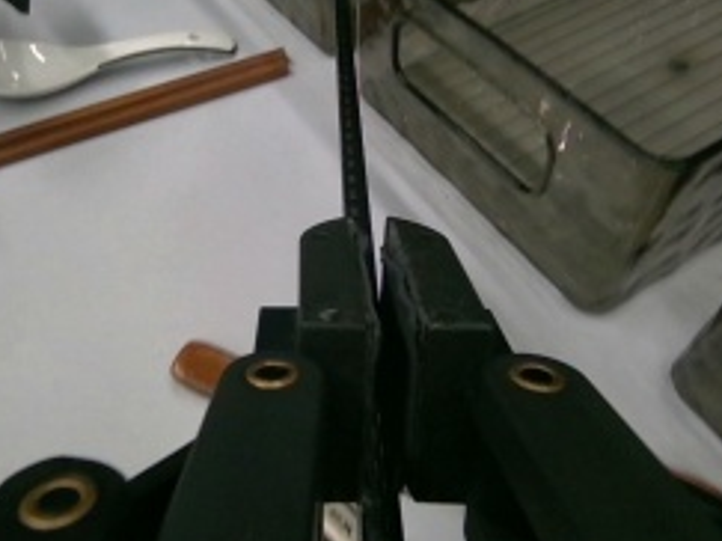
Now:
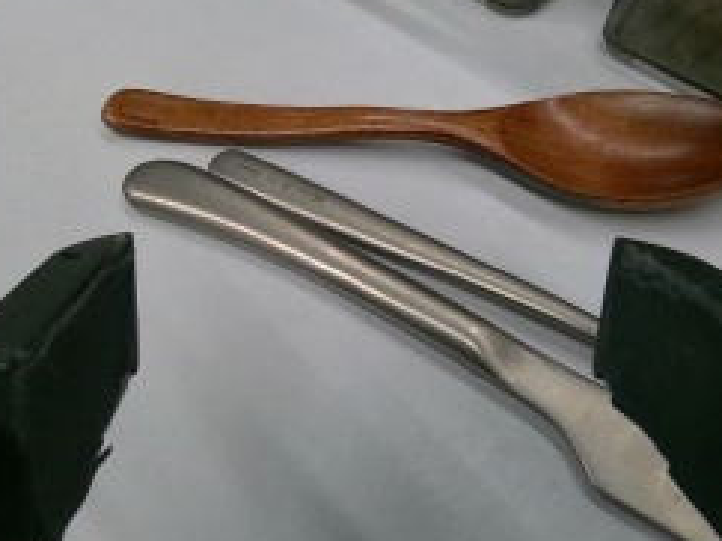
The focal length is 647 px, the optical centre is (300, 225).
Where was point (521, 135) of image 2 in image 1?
hidden
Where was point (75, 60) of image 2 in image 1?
[161, 279]
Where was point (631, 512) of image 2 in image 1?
out of view
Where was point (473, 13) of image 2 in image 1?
[545, 301]
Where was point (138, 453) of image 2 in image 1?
out of view
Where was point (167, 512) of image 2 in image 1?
out of view
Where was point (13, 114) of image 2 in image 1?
[98, 334]
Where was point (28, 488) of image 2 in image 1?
on the gripper
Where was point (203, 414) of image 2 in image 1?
out of view
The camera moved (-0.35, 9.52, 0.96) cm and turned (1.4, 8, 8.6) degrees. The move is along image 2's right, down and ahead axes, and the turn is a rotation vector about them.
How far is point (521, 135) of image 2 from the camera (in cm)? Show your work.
Same point in image 1: hidden, so can't triangulate
Depth ≈ 17.1 cm
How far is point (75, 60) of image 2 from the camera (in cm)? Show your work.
Same point in image 1: (161, 279)
Lens distortion: small
With the camera's turn undone = (161, 279) rotated by (-1.4, -8, -8.6) degrees = (74, 325)
Shift in y = 325 - 60 = 265 px
Pixels from centre = 325 - 225 = 100 px
Depth = (focal length · move down - pixels from centre · move ahead) / shift = (647 · 9.52 - 100 · 0.96) / 265 = (6159.44 - 96) / 265 = 6063.44 / 265 = 22.9 cm
